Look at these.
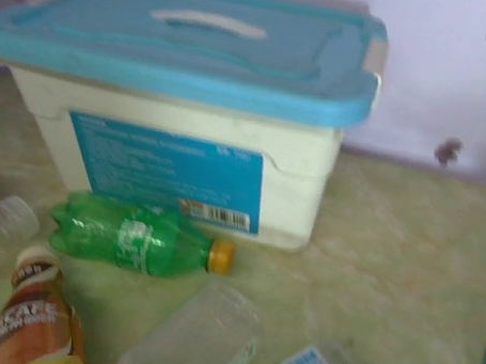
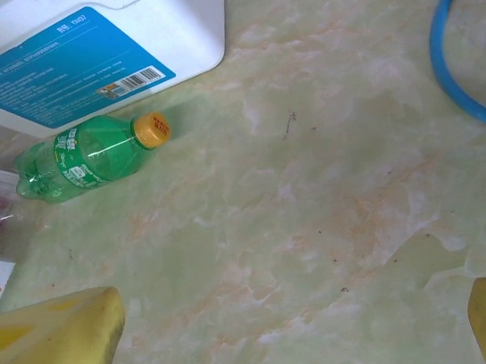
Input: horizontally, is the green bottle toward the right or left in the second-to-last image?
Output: Left
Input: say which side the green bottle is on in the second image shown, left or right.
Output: Left
